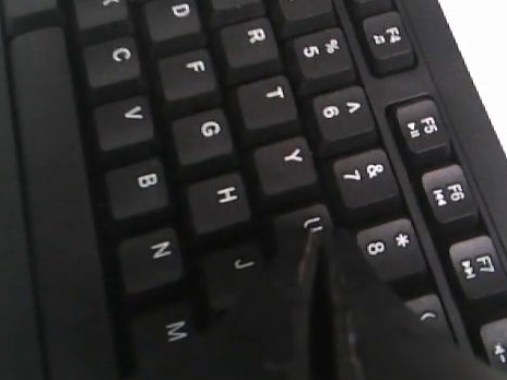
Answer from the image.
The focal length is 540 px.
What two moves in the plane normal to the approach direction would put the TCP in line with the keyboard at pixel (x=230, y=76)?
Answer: 2.4 centimetres left, 3.9 centimetres up
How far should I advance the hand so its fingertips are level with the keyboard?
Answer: 4.8 centimetres
